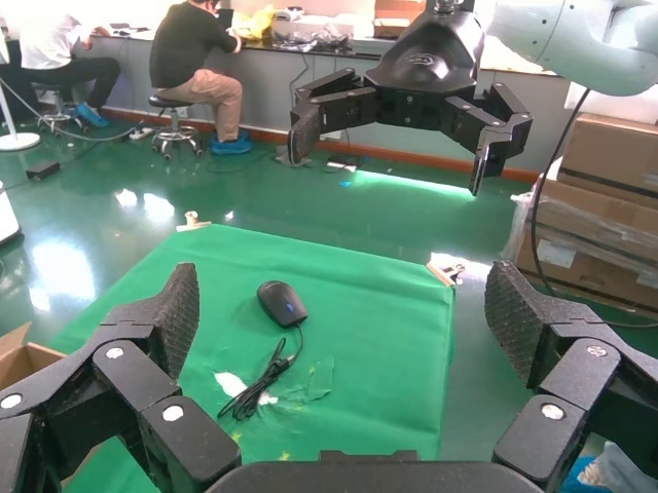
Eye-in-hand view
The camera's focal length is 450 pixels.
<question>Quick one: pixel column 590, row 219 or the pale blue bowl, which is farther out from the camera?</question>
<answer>I don't see any pale blue bowl in this image.</answer>
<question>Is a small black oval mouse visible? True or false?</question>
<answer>True</answer>
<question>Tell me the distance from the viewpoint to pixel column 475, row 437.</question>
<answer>Around 1.46 m</answer>
